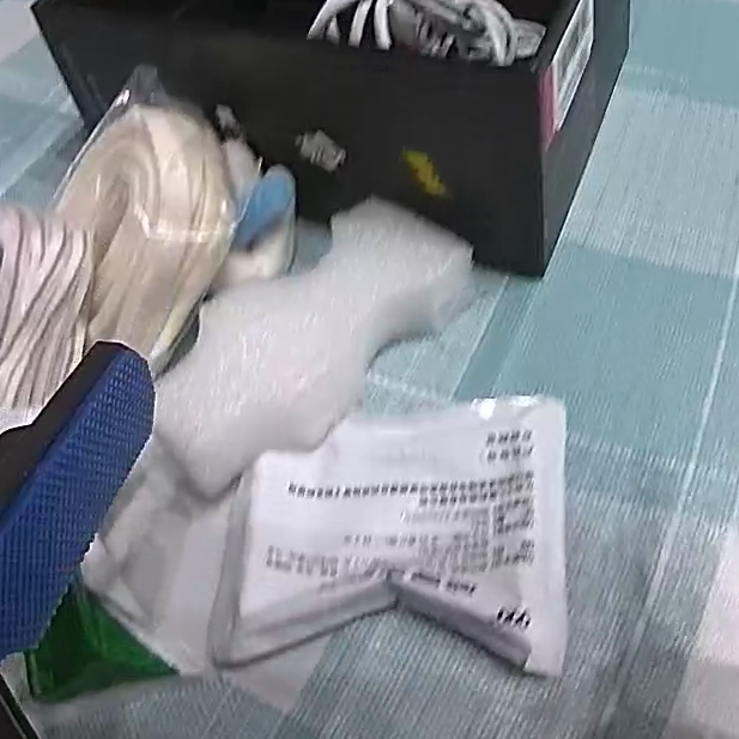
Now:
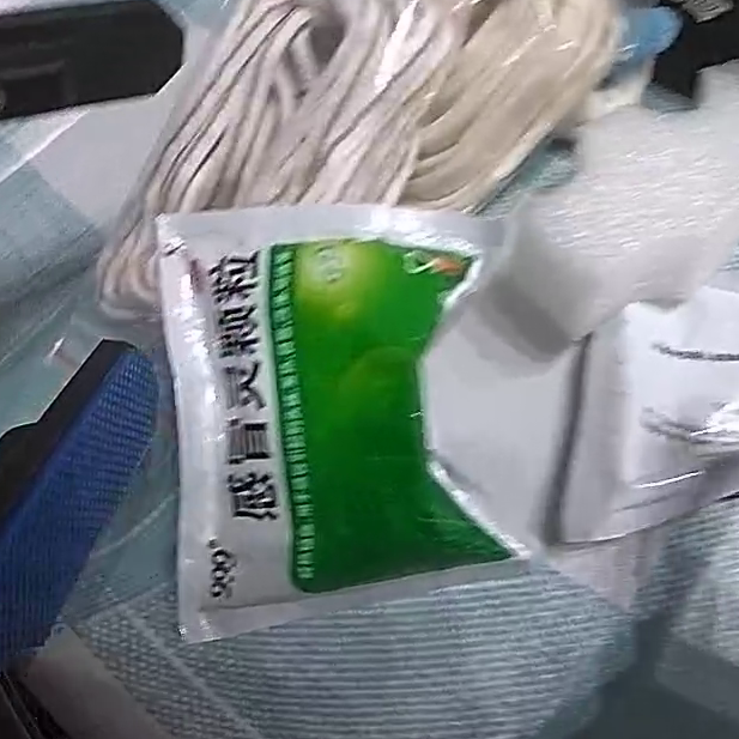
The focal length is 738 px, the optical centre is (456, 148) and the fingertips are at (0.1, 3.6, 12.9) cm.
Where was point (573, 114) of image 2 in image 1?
[216, 284]
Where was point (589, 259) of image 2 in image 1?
[190, 436]
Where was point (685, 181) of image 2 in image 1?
[275, 349]
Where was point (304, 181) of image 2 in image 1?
out of view
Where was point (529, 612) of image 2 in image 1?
[209, 716]
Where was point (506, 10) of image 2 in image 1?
[129, 212]
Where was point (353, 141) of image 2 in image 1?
[15, 357]
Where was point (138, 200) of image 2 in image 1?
out of view
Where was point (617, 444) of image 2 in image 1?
[241, 583]
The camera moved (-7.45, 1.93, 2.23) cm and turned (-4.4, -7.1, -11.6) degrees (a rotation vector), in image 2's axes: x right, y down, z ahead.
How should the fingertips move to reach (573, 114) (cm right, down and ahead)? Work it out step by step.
In image 1: (216, 284)
Lens distortion: small
Corrected for the turn = (216, 284) rotated by (4.4, 7.1, 11.6) degrees = (299, 183)
Disparity in x = 299 - 573 = -274 px
Pixels from centre = 299 - 456 = -157 px
Depth = (focal length × move right - pixels from centre × move ahead) / disparity = (738 × (-7.45) - (-157) × 2.23) / (-274) = (-5498.1 - (-350.11)) / (-274) = -5147.99 / (-274) = 18.8 cm
Right of the camera = (x - centre x) × depth / focal length = (573 - 456) × 18.8 / 738 = 3.0 cm
Down from the camera = (y - centre y) × depth / focal length = (114 - 148) × 18.8 / 738 = -0.9 cm
From the fingertips = (right, down, depth) - fingertips = (3.0, -0.9, 18.8) - (0.1, 3.6, 12.9) = (2.9, -4.5, 5.9) cm
If I closed now, would that point be between the fingertips? no
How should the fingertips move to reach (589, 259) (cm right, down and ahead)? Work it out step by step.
In image 1: (190, 436)
Lens distortion: too large to triangulate
Estimated depth ≈ 13.1 cm
Right of the camera = (x - centre x) × depth / focal length = (589 - 456) × 13.1 / 738 = 2.4 cm
Down from the camera = (y - centre y) × depth / focal length = (259 - 148) × 13.1 / 738 = 2.0 cm
From the fingertips = (right, down, depth) - fingertips = (2.4, 2.0, 13.1) - (0.1, 3.6, 12.9) = (2.3, -1.6, 0.2) cm
If I closed now, would that point be between the fingertips? maybe
